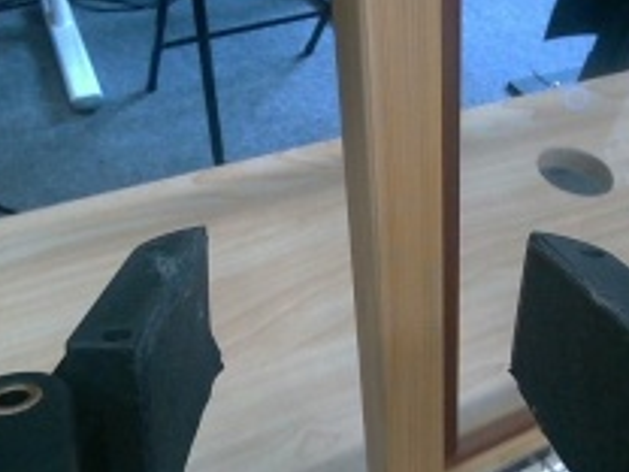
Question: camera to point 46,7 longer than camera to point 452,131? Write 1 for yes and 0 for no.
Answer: 1

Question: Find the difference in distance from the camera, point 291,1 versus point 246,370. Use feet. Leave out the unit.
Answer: 4.9

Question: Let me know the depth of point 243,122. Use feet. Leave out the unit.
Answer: 4.7

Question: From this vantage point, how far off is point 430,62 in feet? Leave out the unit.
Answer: 0.5

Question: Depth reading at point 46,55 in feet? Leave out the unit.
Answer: 5.3

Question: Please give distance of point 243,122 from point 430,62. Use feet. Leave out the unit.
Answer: 4.3

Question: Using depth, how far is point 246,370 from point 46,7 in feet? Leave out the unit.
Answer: 5.4

